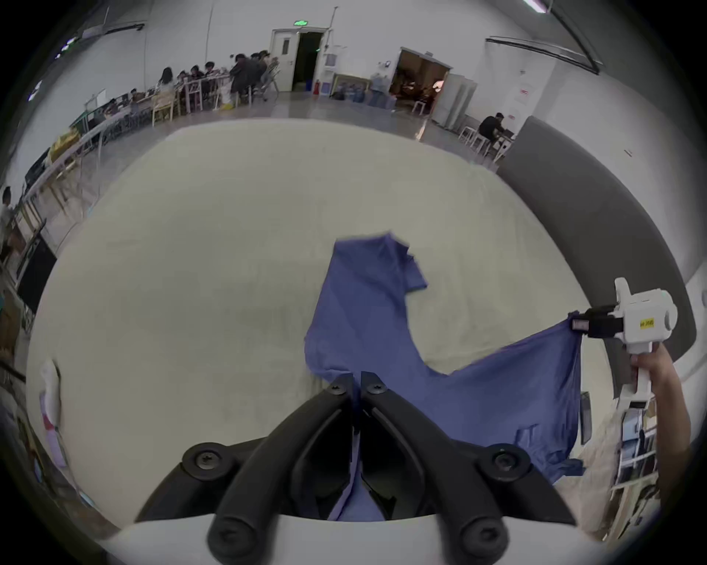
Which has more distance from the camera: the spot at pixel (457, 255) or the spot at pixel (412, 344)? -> the spot at pixel (457, 255)
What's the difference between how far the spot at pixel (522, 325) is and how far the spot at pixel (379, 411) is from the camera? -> 11.6 in
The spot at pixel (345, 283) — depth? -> 12.6 in
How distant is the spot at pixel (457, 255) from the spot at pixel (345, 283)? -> 11.0 in
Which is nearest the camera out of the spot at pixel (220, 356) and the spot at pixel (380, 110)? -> the spot at pixel (220, 356)
